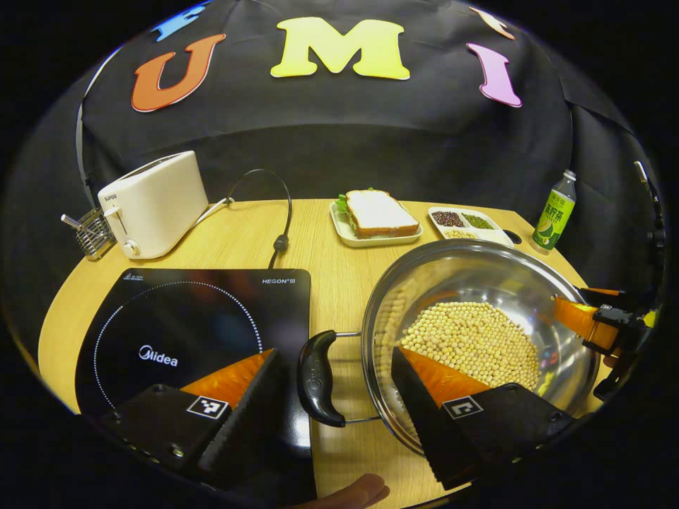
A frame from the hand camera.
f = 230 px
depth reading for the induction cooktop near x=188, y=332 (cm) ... 15.5
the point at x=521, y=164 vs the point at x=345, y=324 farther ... point at x=521, y=164
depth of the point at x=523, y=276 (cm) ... 20.2
